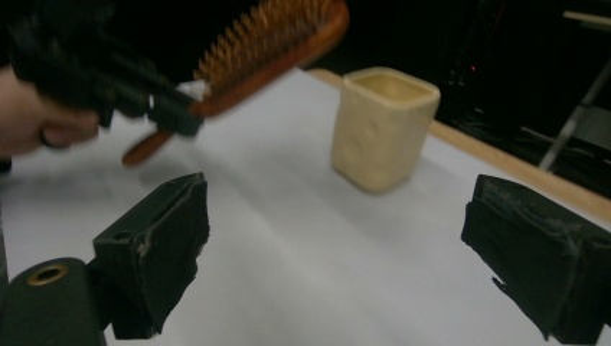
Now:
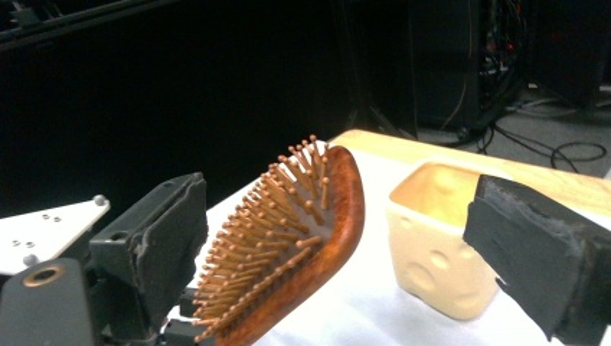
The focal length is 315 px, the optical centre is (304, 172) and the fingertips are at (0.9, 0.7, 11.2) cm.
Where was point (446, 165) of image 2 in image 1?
[398, 79]
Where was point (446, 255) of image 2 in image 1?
[377, 126]
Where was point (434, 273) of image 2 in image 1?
[363, 145]
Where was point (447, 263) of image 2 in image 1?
[376, 133]
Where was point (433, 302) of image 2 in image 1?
[352, 175]
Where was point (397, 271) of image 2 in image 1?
[333, 152]
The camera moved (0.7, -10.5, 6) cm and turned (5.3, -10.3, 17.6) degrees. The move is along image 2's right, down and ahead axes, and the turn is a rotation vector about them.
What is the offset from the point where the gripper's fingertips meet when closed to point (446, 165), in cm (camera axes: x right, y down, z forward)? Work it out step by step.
In image 1: (398, 79)
Lens distortion: small
Corrected for the turn = (398, 79) rotated by (-5.3, 10.3, -17.6) degrees = (429, 71)
Shift in y = 71 − 165 = -94 px
Pixels from centre = 71 − 172 = -101 px
Depth = (focal length × move down − pixels from centre × move ahead) / shift = (315 × (-10.5) − (-101) × 6) / (-94) = (-3307.5 − (-606)) / (-94) = -2701.5 / (-94) = 28.7 cm
Right of the camera = (x − centre x) × depth / focal length = (446 − 304) × 28.7 / 315 = 12.9 cm
Down from the camera = (y − centre y) × depth / focal length = (165 − 172) × 28.7 / 315 = -0.6 cm
From the fingertips = (right, down, depth) − fingertips = (12.9, -0.6, 28.7) − (0.9, 0.7, 11.2) = (12.0, -1.3, 17.5) cm
Is that point where the fingertips would close? no
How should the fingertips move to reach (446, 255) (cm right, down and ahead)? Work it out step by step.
In image 1: (377, 126)
Lens distortion: small
Corrected for the turn = (377, 126) rotated by (-5.3, 10.3, -17.6) degrees = (424, 124)
Shift in y = 124 − 255 = -131 px
Pixels from centre = 124 − 172 = -48 px
Depth = (focal length × move down − pixels from centre × move ahead) / shift = (315 × (-10.5) − (-48) × 6) / (-131) = (-3307.5 − (-288)) / (-131) = -3019.5 / (-131) = 23.0 cm
Right of the camera = (x − centre x) × depth / focal length = (446 − 304) × 23.0 / 315 = 10.4 cm
Down from the camera = (y − centre y) × depth / focal length = (255 − 172) × 23.0 / 315 = 6.1 cm
From the fingertips = (right, down, depth) − fingertips = (10.4, 6.1, 23.0) − (0.9, 0.7, 11.2) = (9.5, 5.4, 11.8) cm
Is that point where the fingertips would close? no
